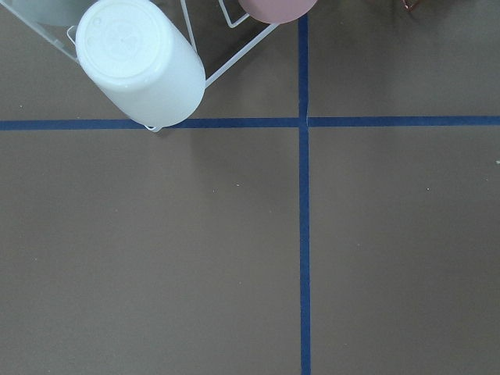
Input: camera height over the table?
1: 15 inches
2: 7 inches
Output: 1
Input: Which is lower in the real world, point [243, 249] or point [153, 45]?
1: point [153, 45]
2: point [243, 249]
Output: 2
